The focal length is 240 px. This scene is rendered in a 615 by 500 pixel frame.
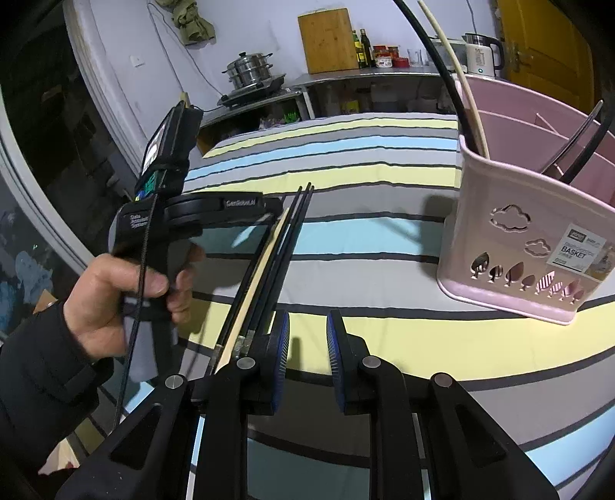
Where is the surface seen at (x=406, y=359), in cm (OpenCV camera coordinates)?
(6.5, 6.6, 13.4)

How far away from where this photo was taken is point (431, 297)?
0.156 meters

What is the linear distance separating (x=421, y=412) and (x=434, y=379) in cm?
1.3

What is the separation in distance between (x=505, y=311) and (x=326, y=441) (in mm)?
156

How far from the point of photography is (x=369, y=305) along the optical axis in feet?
0.548

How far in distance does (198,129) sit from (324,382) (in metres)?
0.207

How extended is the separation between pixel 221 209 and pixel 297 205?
5.03 inches

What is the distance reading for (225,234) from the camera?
275 millimetres

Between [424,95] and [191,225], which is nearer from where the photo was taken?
[191,225]

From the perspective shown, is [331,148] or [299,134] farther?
[299,134]

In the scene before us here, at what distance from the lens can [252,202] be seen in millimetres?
183

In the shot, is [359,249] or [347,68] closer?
[359,249]

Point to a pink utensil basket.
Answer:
(538,215)

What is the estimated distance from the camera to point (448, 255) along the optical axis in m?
0.149

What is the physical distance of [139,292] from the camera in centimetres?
12.7

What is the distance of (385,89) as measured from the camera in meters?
1.080

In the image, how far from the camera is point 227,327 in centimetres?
18.8

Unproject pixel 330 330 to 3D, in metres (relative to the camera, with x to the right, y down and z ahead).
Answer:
(0.011, 0.033, 0.105)
